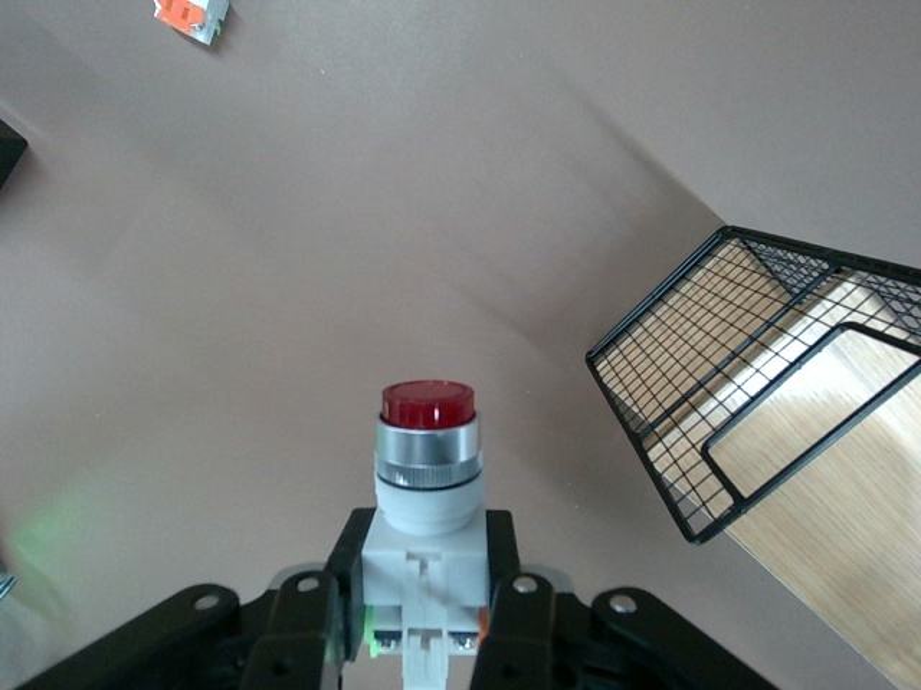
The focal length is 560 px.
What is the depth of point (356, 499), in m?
0.53
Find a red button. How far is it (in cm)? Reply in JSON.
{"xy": [423, 406], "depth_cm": 13.4}
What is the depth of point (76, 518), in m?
0.55
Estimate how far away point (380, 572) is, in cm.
13.5
